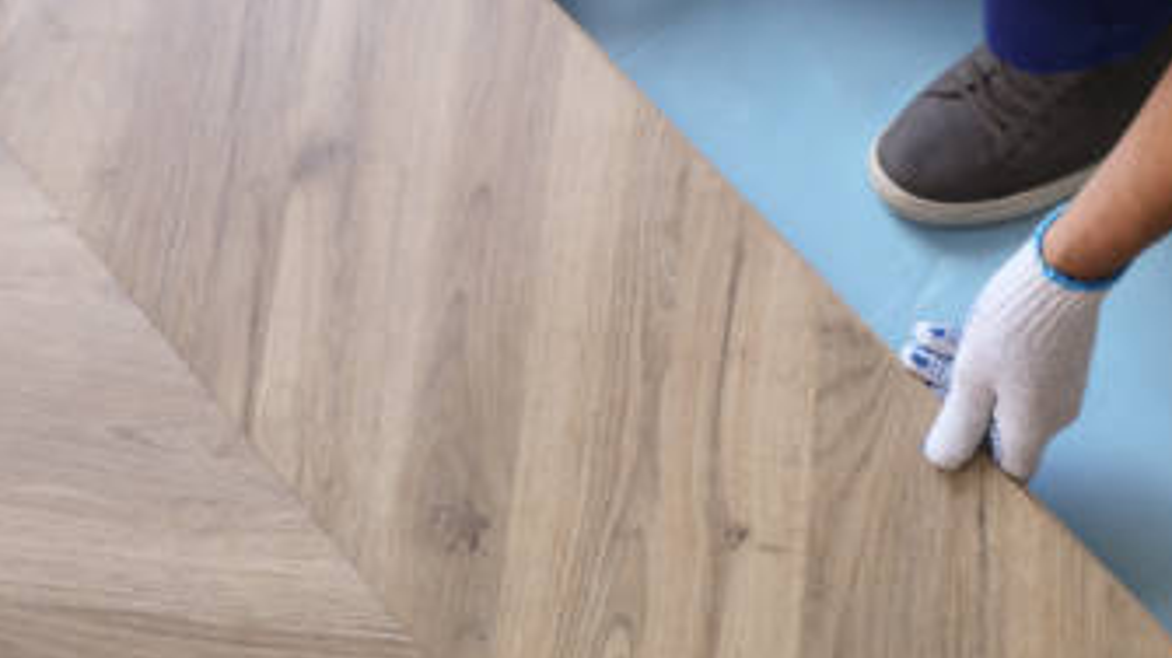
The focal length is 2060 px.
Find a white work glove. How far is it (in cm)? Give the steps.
Pixel: (1009, 365)
Endpoints: (949, 467), (1061, 274)
Span in the image = √((1061 - 949)² + (467 - 274)²) = 223 px
Physical span ≈ 14.7 cm
Distance from the camera = focal length × physical span / span in the image = 2060 × 14.7 / 223 = 135.8 cm
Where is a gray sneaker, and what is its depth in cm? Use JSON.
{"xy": [1012, 134], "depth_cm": 160.1}
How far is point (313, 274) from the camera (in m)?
1.414
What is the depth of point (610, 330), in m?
1.399
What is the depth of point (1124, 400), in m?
1.568
